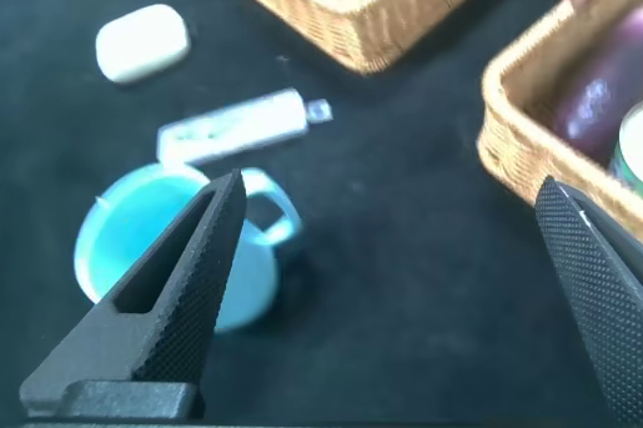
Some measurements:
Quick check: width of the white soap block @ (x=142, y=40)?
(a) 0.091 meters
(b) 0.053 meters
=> a
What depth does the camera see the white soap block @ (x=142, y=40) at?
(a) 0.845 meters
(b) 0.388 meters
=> b
